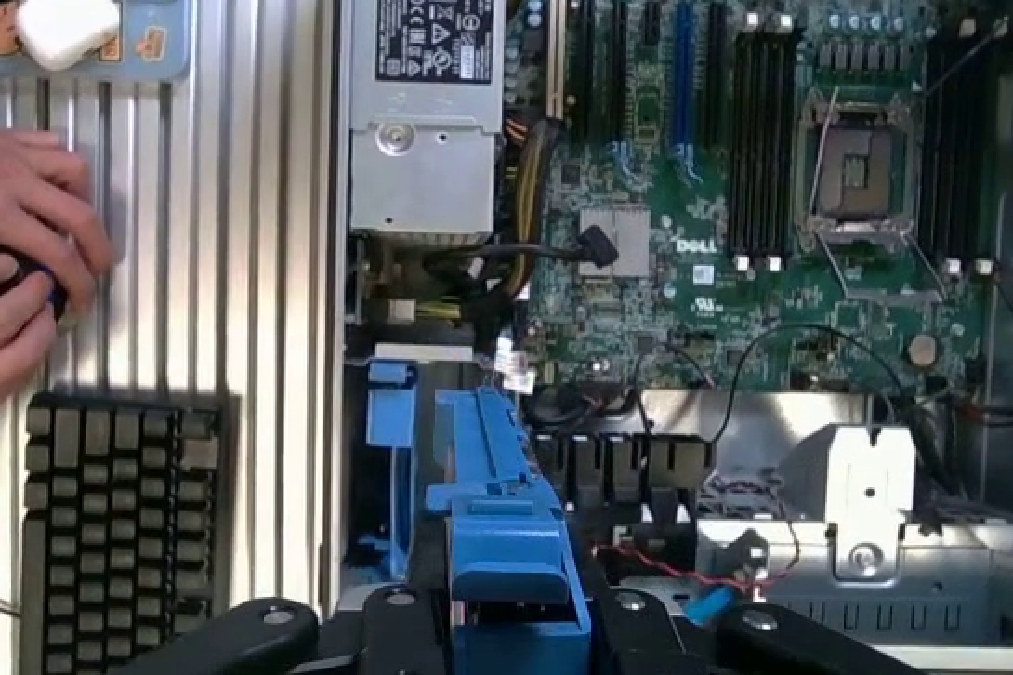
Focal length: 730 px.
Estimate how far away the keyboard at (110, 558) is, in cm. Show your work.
Physical size ≈ 12.2 cm
Edges: (23, 554), (213, 563)
Size in pixels = √((213 − 23)² + (563 − 554)²) = 190 px
Distance = focal length × physical size ÷ size in pixels = 730 × 12.2 ÷ 190 = 46.9 cm
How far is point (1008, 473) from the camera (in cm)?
45.3
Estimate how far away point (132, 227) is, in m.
0.489
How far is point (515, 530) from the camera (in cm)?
11.7
